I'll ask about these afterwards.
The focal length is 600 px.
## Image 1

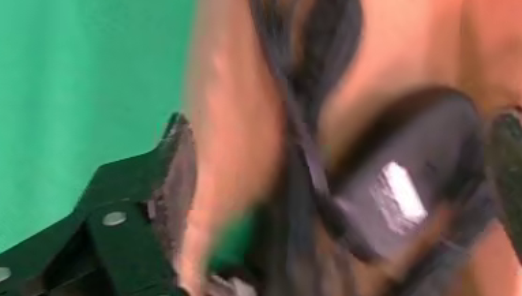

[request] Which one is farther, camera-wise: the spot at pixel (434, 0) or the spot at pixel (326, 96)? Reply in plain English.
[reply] The spot at pixel (434, 0) is more distant.
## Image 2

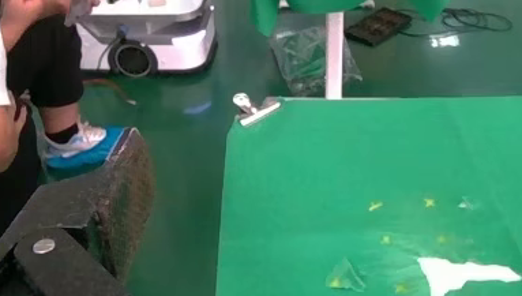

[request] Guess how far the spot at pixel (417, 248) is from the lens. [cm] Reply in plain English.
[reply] 66.6 centimetres or so.
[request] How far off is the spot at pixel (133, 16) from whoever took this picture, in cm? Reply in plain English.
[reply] 225.2 centimetres.
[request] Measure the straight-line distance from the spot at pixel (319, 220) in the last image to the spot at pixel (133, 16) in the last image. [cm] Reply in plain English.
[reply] ~173.3 centimetres
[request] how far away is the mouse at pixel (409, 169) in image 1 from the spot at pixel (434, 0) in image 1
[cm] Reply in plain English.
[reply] That's roughly 11.6 centimetres.
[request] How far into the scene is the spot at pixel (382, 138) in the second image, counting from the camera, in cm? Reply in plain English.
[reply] 83.0 centimetres from the camera.
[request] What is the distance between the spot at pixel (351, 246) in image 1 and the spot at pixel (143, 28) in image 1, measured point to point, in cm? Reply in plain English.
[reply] About 14.7 centimetres.
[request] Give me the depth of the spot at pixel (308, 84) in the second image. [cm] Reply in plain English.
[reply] Close to 230.4 centimetres.
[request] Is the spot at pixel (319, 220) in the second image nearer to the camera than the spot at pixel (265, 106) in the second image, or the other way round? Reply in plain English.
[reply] the spot at pixel (319, 220) in the second image
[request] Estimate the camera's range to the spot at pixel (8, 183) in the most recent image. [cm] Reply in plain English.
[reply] Close to 138.4 centimetres.
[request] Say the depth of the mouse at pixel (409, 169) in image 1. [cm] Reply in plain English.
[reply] About 31.2 centimetres from the camera.
